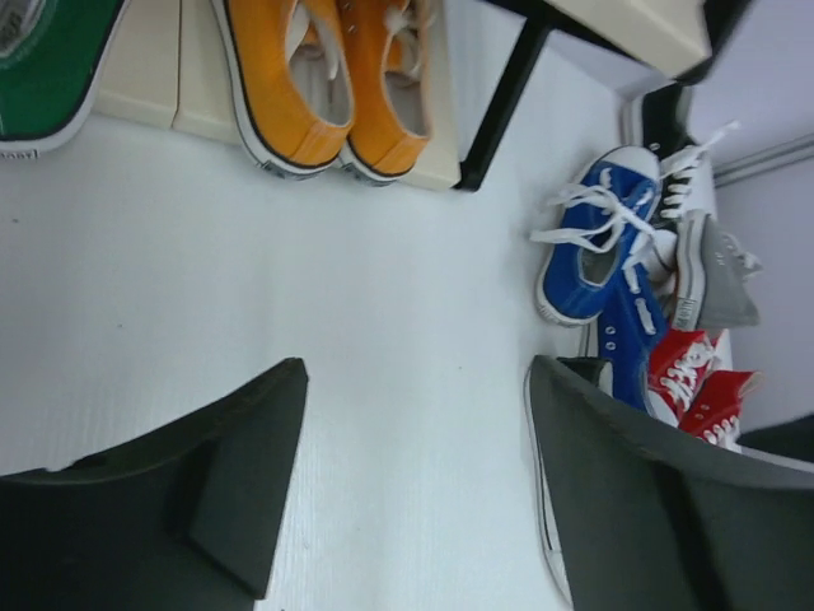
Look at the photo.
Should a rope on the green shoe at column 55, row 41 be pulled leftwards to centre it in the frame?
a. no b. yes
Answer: a. no
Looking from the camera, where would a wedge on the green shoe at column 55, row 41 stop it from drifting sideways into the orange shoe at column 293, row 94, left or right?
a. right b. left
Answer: a. right
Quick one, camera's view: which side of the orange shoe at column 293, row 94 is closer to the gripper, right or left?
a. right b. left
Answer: a. right
